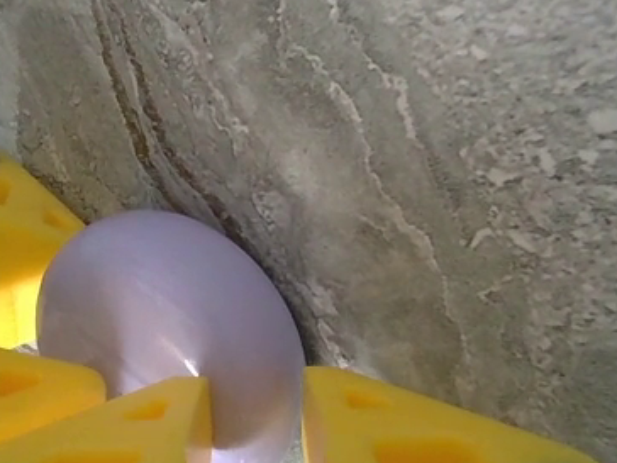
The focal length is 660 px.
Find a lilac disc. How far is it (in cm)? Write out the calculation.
Location: (150, 297)
Opposite edges: (72, 240), (292, 434)
Span in the image = sqrt((292 - 72)^2 + (434 - 240)^2) = 293 px
Real span ≈ 4.6 cm
Depth = focal length * real span / span in the image = 660 * 4.6 / 293 = 10.4 cm
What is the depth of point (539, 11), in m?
0.071
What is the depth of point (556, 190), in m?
0.075
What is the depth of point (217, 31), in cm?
9.9
